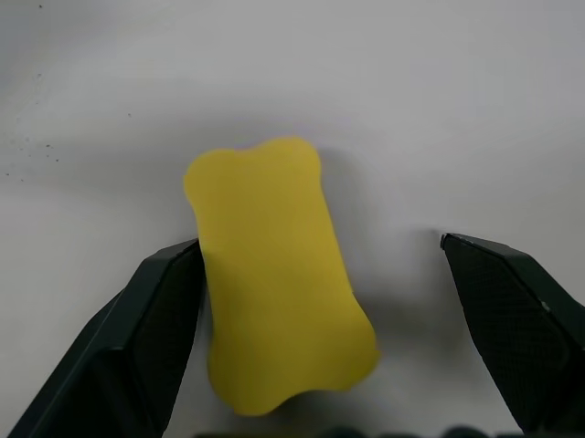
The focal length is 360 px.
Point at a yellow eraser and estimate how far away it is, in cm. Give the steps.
Position in the image: (293, 333)
Edge pixels: (231, 150), (302, 390)
Size in pixels = sqrt((302 - 231)^2 + (390 - 150)^2) = 250 px
Actual size: about 6.2 cm
Depth = focal length * actual size / size in pixels = 360 * 6.2 / 250 = 8.9 cm
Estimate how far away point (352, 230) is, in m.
0.11
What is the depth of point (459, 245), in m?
0.09
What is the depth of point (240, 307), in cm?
8.2
